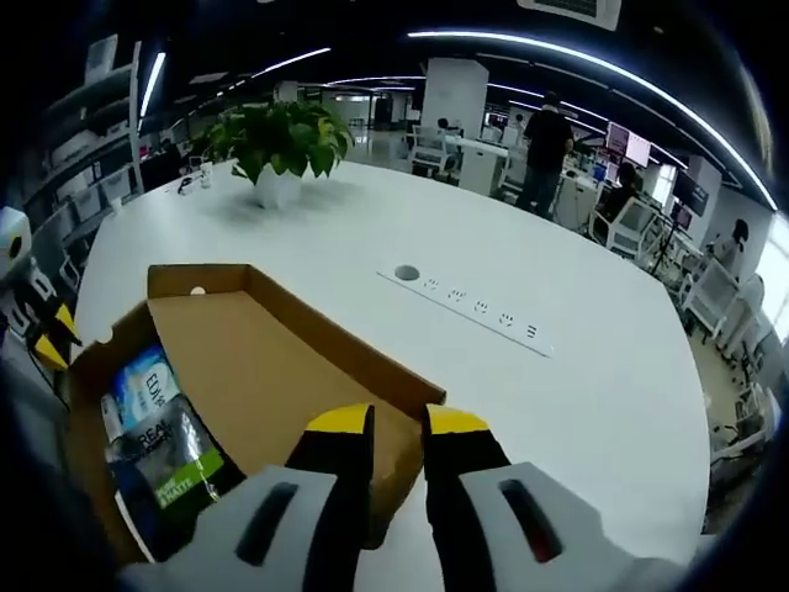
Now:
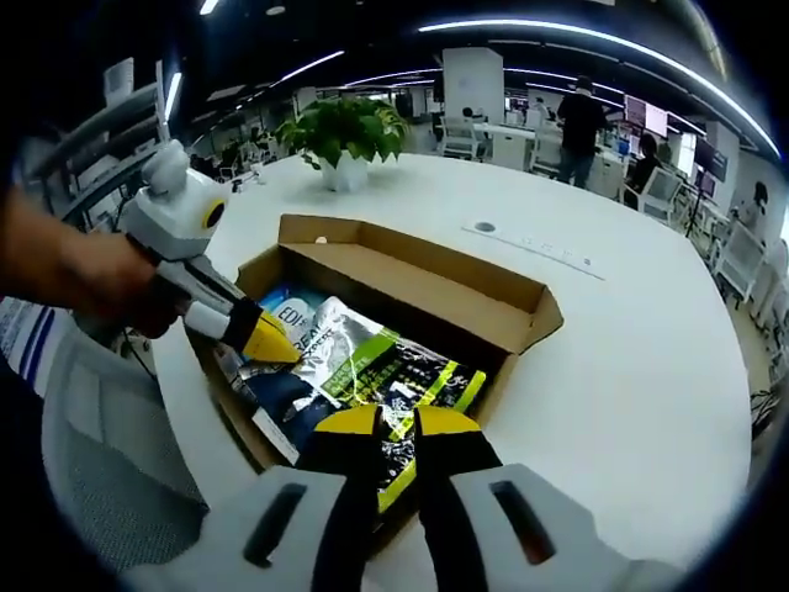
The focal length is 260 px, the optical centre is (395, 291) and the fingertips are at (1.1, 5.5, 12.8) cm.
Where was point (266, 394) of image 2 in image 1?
[121, 482]
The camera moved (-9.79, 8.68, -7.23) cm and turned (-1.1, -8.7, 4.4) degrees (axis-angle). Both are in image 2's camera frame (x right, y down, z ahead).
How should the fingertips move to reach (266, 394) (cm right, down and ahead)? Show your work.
Same point in image 1: (121, 482)
Lens distortion: too large to triangulate
Depth ≈ 16.7 cm
Right of the camera ≈ -9.6 cm
Down from the camera ≈ 7.7 cm
Offset = (right, down, depth) - fingertips = (-9.6, 7.7, 16.7) - (1.1, 5.5, 12.8) = (-10.7, 2.2, 3.9) cm
Would the fingertips close on that exact spot? no
